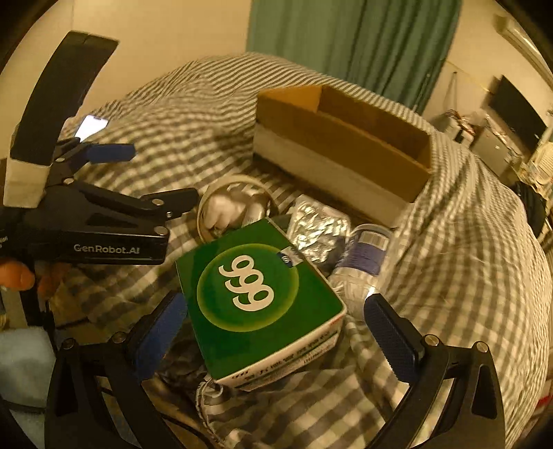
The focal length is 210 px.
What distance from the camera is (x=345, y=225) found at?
22.6 cm

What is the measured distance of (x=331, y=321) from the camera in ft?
0.309

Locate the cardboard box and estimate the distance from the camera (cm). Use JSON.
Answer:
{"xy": [346, 155], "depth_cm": 19.8}

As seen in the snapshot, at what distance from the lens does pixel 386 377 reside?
0.305 feet

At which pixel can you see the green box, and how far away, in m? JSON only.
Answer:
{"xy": [259, 297], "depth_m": 0.109}

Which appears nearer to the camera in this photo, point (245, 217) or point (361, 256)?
point (361, 256)

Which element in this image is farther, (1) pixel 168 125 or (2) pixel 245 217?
(1) pixel 168 125

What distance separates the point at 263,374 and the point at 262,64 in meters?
0.773

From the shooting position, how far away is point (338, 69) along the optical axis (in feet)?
5.057

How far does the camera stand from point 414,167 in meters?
0.162

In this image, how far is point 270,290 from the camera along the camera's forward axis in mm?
111

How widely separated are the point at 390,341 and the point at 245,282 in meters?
0.082

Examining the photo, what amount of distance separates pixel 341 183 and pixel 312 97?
19.8cm

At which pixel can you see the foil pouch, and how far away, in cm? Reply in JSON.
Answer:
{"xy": [318, 225], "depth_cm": 19.9}

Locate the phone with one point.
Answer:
[91,125]

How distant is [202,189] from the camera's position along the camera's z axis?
0.252 meters

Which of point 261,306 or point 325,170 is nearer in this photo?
point 261,306

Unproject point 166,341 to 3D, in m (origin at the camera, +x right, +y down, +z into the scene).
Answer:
(-0.050, 0.050, 0.077)

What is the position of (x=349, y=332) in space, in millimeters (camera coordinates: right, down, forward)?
(58, 80, 147)

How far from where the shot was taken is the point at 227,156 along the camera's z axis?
0.933 feet

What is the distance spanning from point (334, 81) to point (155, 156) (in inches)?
26.07

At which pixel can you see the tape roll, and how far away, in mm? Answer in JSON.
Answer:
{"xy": [234, 204], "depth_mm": 212}

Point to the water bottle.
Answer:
[363, 259]
